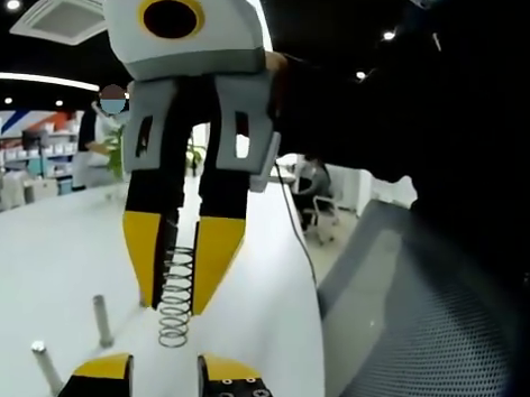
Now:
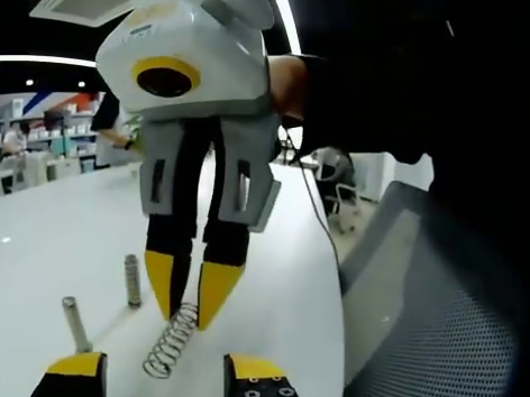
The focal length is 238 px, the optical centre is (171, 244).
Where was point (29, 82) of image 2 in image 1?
[8, 100]
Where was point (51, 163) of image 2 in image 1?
[28, 183]
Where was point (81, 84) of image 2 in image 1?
[59, 103]
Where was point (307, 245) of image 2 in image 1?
[286, 261]
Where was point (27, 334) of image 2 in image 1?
[8, 369]
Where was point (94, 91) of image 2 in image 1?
[72, 110]
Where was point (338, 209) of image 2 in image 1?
[316, 221]
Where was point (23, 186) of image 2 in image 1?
[0, 208]
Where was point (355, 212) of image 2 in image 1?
[333, 222]
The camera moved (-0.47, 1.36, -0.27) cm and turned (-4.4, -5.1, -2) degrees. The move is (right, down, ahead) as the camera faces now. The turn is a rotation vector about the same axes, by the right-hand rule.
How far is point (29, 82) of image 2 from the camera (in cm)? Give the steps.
Match in image 1: (8, 100)
Lens distortion: too large to triangulate
Depth by eye ~ 315.8 cm
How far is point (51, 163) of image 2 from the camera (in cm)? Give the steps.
Match in image 1: (28, 183)
Lens distortion: too large to triangulate
Depth by eye ~ 251.4 cm
